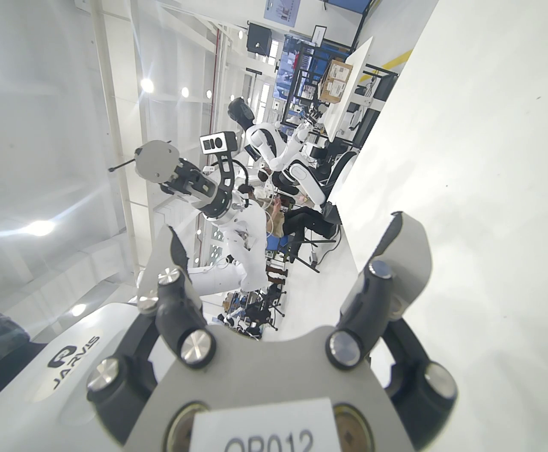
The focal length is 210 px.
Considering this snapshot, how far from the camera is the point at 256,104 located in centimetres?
535.4

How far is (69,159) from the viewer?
117.60 inches

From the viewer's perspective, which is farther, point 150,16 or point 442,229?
point 150,16

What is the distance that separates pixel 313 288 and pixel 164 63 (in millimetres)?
4969

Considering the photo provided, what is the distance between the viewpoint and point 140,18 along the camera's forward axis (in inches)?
123.11

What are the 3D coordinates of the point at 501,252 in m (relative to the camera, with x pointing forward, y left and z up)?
(0.157, -0.182, -0.030)

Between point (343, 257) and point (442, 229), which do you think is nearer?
point (442, 229)

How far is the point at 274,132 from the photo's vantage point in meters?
1.715

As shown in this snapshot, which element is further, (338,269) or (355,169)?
(338,269)

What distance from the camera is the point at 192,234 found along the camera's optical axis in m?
5.860

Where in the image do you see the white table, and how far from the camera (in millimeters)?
(472, 170), 204 millimeters

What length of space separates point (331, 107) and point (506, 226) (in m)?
1.879

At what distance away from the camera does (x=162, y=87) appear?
3.854m

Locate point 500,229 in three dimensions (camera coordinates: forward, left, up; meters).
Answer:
(0.163, -0.188, -0.012)

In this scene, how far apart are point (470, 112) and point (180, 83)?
17.856ft

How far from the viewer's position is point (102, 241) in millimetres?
4055

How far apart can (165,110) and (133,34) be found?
4.495ft

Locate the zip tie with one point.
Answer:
(120,166)

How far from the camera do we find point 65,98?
268.4 centimetres
